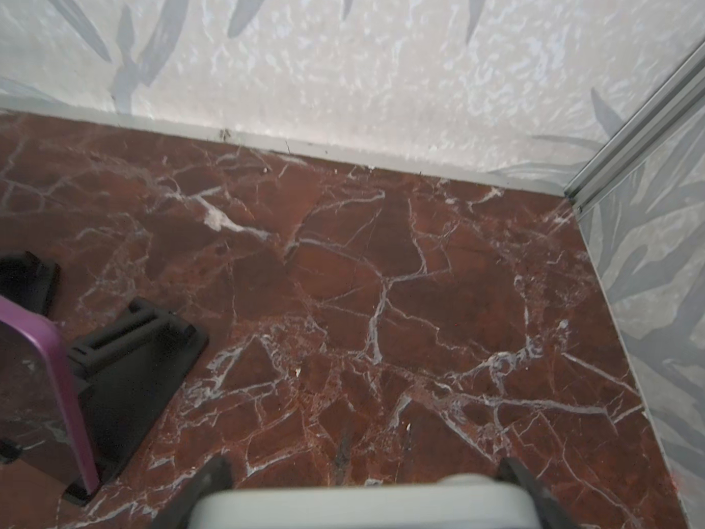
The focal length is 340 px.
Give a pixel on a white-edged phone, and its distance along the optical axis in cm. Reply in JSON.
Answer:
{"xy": [359, 513], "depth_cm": 6.0}

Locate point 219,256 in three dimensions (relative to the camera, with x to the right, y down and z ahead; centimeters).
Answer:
(-12.7, -0.7, 33.1)

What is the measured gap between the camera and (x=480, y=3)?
0.33 meters

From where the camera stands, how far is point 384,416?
0.934ft

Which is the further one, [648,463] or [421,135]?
[421,135]

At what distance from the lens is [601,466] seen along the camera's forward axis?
0.970ft

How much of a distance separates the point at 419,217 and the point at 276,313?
0.634ft

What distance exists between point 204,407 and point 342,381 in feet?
0.36

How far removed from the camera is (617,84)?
38.5 centimetres

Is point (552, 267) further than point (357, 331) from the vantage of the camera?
Yes

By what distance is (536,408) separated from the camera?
31.1cm

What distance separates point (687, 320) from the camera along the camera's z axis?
35.5 cm

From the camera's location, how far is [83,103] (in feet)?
1.35

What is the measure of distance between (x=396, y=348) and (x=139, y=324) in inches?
8.17

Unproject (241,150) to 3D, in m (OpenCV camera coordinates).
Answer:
(-0.127, -0.121, 0.399)

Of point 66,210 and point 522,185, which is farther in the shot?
point 522,185

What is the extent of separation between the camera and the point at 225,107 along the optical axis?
41.4 centimetres

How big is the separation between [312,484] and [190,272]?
19.9cm
